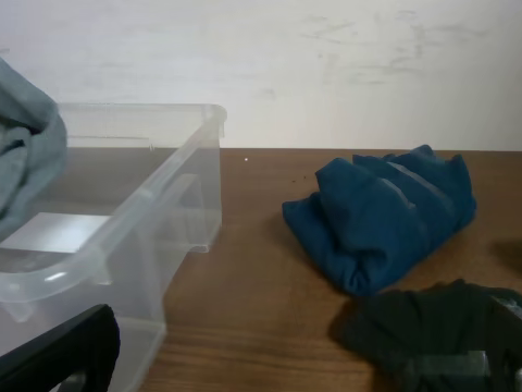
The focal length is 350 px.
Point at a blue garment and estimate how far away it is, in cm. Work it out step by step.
Location: (393, 201)
Endpoints: (349, 162), (425, 256)
Apparent size = sqrt((425 - 349)^2 + (256 - 162)^2) = 121 px
Physical size: about 11.1 cm
Distance from the camera = focal length * physical size / apparent size = 350 * 11.1 / 121 = 32.1 cm
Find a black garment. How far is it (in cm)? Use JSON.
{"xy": [408, 326], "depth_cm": 25.5}
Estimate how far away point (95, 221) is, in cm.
43.5
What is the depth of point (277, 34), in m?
0.532
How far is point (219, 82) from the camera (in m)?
0.578
